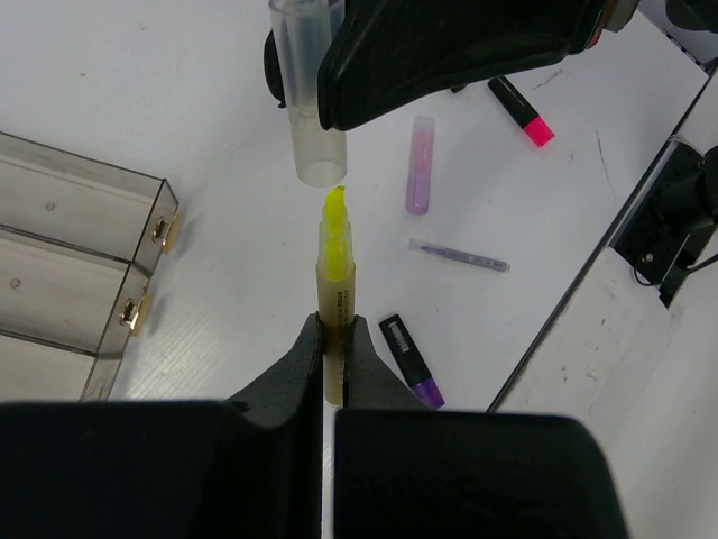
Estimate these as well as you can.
Which lies at the greater depth: the point at <472, 375> or the uncapped yellow marker located at <333, 264>? Answer: the point at <472, 375>
Which lies at the greater depth: the point at <219, 308> or the point at <583, 56>? Answer: the point at <583, 56>
Which lies at the greater depth: the point at <638, 308> or the point at <84, 240>? Answer: the point at <638, 308>
